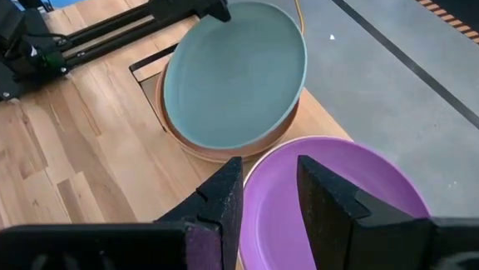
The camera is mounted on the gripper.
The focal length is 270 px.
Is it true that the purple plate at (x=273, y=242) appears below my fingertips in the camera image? Yes.
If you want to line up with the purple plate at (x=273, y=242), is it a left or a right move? It's right for the purple plate at (x=273, y=242).
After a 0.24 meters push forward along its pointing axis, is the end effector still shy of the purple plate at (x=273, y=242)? No.
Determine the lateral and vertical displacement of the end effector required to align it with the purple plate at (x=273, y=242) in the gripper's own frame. Move 0.017 meters right and 0.156 meters down.
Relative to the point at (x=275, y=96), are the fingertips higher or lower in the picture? In the picture, the fingertips appear lower than the point at (x=275, y=96).
